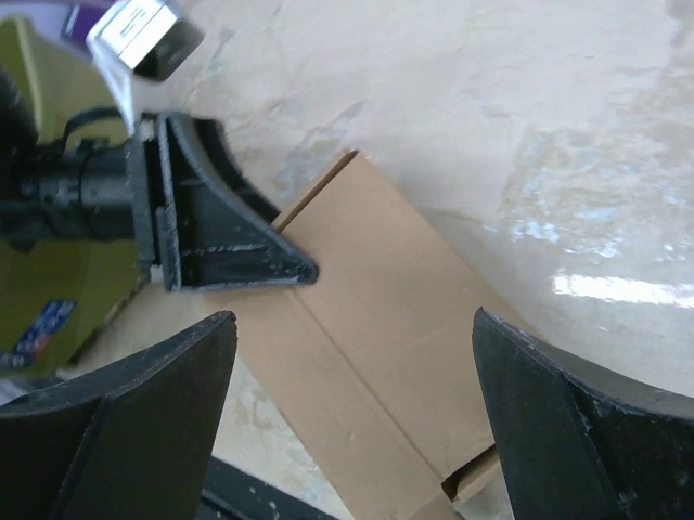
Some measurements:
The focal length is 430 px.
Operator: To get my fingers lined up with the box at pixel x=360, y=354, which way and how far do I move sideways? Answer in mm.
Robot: right 4
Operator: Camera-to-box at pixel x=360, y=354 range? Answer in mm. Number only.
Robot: 247
